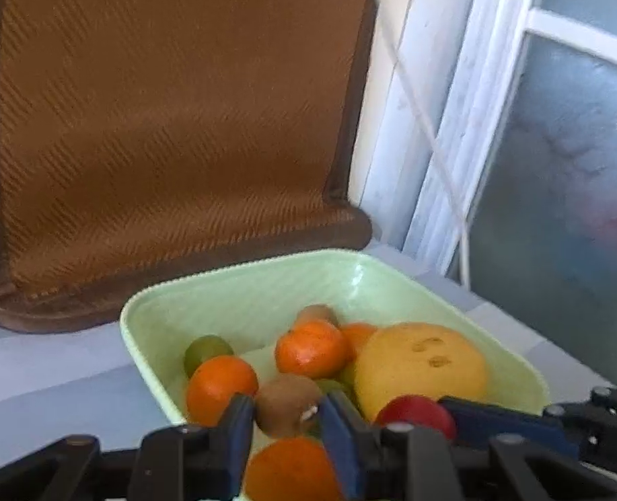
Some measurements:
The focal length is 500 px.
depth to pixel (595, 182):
41.0cm
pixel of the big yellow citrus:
(421, 368)
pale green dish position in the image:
(216, 290)
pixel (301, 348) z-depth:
26.2cm
